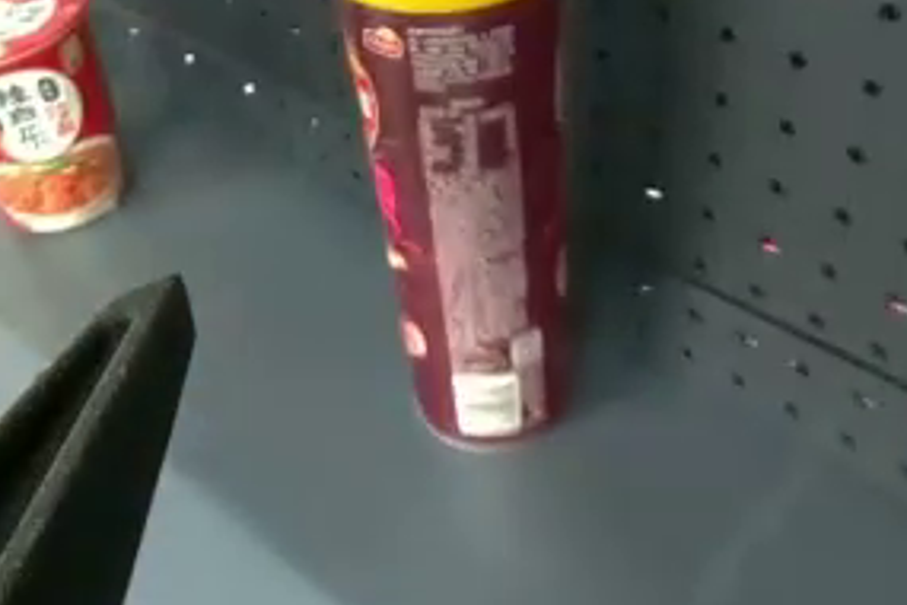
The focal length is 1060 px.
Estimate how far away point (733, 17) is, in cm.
36.1
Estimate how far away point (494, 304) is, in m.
0.387
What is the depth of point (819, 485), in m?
0.446
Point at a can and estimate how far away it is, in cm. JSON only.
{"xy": [459, 154], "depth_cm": 33.2}
